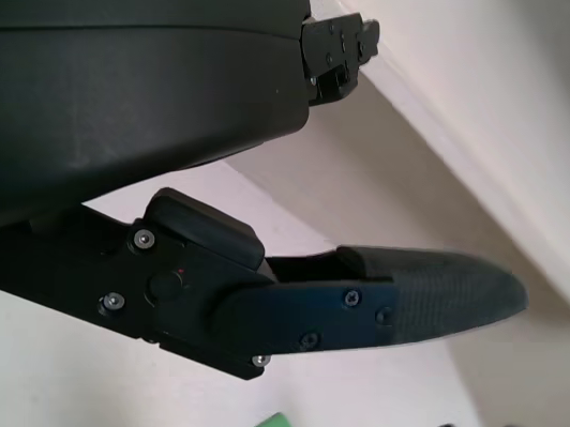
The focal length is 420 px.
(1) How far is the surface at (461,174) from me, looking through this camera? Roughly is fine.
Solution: 472 mm
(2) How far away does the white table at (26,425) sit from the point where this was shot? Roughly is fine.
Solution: 242 mm
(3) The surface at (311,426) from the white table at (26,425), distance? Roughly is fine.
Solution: 251 mm
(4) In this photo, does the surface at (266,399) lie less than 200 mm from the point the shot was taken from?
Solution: no
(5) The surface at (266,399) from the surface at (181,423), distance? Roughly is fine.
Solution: 95 mm
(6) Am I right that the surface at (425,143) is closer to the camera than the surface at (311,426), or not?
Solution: no
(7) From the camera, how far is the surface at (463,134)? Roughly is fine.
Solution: 476 mm
